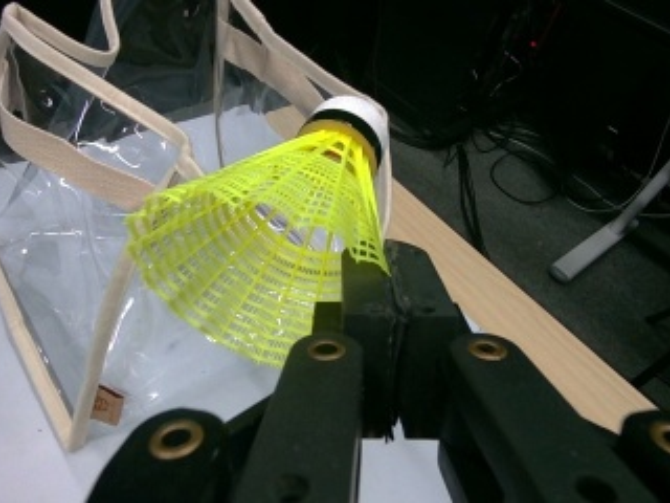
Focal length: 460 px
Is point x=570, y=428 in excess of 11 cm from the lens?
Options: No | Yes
No
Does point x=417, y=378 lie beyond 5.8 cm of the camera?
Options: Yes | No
Yes
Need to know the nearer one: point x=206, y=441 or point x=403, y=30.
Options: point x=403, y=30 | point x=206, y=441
point x=206, y=441
